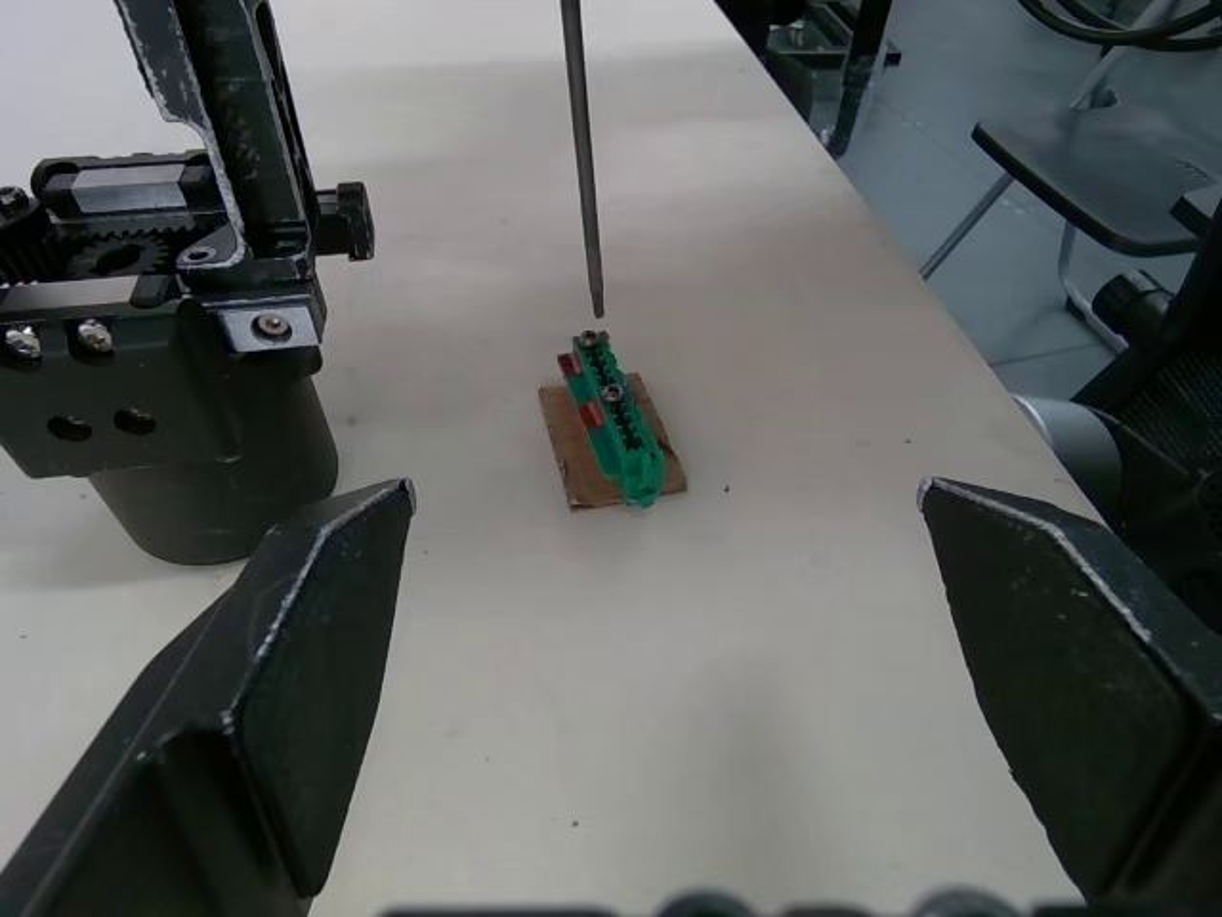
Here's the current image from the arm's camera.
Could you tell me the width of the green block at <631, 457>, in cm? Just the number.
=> 1.3
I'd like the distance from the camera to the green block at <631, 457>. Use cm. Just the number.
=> 16.3
